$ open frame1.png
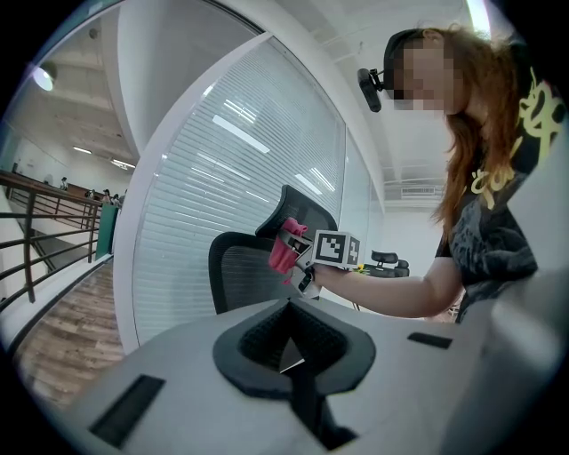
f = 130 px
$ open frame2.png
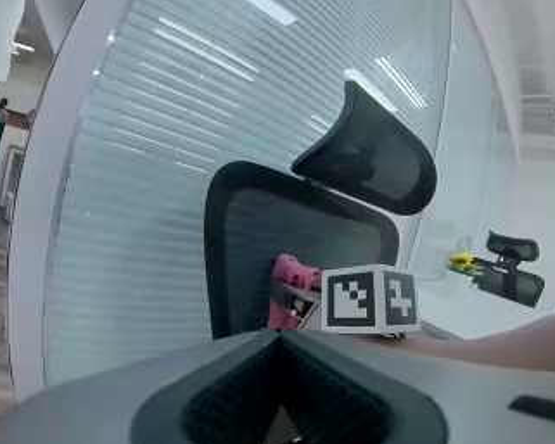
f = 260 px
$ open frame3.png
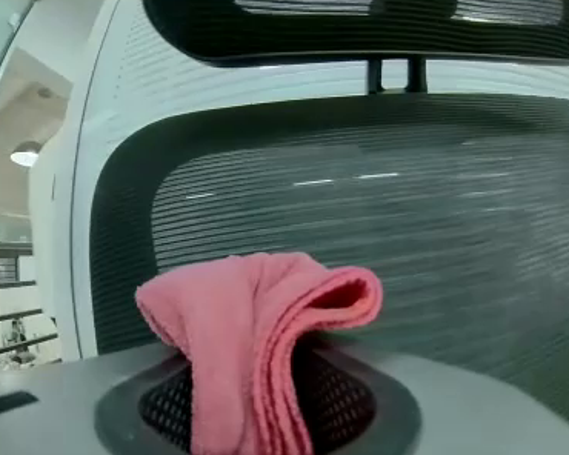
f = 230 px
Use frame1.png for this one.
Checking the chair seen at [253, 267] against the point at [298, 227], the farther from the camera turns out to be the chair seen at [253, 267].
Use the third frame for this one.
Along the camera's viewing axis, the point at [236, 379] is 0.073 metres out.
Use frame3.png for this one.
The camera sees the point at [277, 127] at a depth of 0.167 metres.
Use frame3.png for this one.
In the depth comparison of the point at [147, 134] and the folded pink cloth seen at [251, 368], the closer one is the folded pink cloth seen at [251, 368].
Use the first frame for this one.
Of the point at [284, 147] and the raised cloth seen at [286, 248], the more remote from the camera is the point at [284, 147].
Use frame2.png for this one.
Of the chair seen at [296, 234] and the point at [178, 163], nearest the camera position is the point at [178, 163].
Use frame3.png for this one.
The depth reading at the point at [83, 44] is 0.982 metres.
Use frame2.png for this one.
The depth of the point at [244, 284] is 0.393 metres.
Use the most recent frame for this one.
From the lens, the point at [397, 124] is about 0.160 metres away.
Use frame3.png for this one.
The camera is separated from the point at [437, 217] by 0.149 metres.
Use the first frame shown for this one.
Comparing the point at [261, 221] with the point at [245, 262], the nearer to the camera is the point at [245, 262].
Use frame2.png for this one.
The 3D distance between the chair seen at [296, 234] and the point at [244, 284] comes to 0.132 metres.
